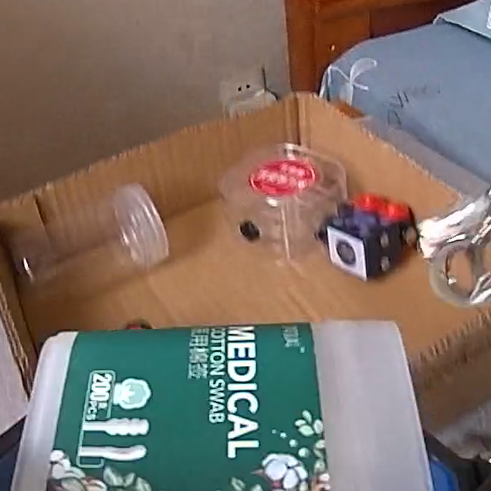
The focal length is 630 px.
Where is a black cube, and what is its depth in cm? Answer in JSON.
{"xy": [367, 245], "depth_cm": 35.7}
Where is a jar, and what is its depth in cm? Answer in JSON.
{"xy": [285, 196], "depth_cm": 38.9}
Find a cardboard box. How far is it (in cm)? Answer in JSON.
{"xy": [481, 333], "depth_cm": 26.6}
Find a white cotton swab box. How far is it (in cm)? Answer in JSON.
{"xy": [219, 451], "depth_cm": 11.2}
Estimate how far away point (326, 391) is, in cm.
12.0
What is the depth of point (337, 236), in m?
0.37
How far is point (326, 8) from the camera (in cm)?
81.9
